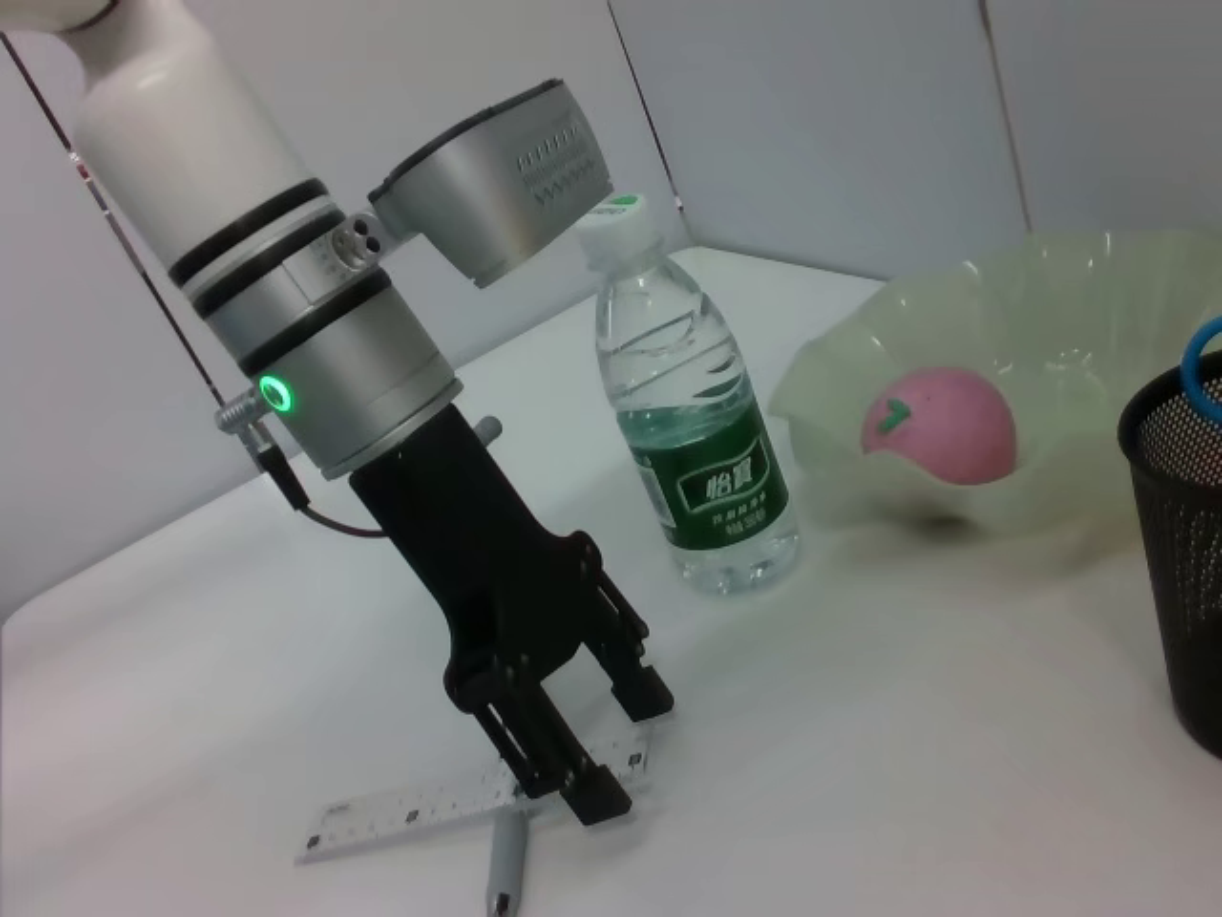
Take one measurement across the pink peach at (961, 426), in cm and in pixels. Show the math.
True size ≈ 5.9 cm
Endpoints: (882, 396), (1016, 448)
Apparent size = √((1016 - 882)² + (448 - 396)²) = 144 px
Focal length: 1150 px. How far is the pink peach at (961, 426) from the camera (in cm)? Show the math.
Depth = focal length × true size / apparent size = 1150 × 5.9 / 144 = 47.1 cm
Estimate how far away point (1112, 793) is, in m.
0.36
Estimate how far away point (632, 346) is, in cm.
47.4
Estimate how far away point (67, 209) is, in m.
0.78
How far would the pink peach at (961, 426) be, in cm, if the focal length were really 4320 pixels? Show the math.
Depth = focal length × true size / apparent size = 4320 × 5.9 / 144 = 177.0 cm
